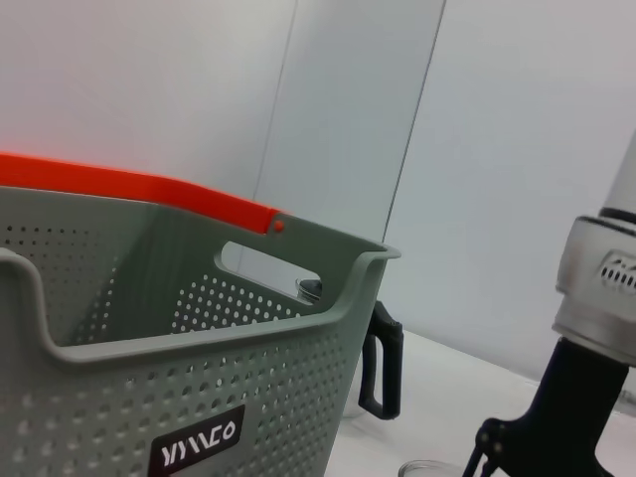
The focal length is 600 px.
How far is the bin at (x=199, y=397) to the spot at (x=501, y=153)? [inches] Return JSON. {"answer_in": 30.1}
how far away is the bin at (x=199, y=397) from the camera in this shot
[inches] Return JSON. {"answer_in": 10.7}
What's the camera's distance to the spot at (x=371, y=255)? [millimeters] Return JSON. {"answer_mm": 361}
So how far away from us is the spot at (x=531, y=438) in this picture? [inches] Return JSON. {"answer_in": 15.8}
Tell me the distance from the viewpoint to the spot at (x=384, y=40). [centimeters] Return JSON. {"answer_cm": 81.8}
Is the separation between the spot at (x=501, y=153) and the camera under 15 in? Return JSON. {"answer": false}
